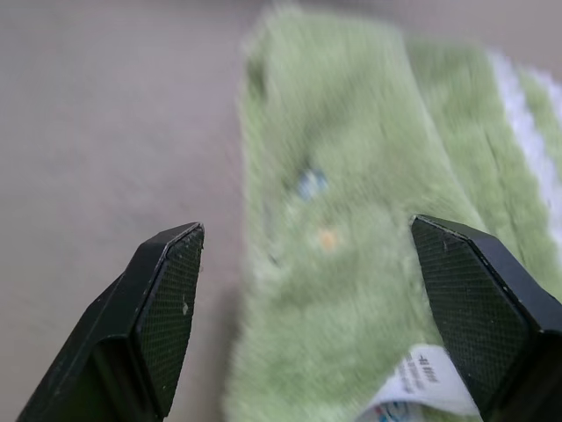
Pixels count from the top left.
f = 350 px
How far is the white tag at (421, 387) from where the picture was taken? 82 millimeters or so.
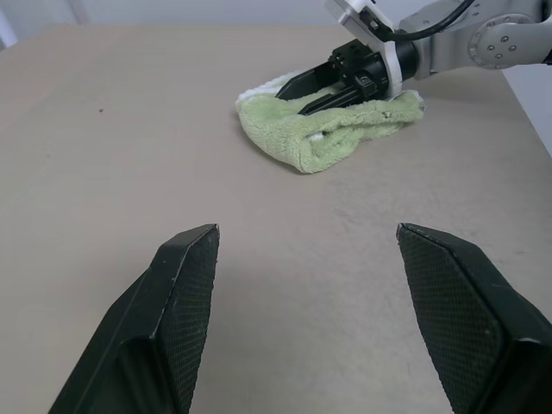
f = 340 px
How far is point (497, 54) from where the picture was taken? 276 millimeters or so.
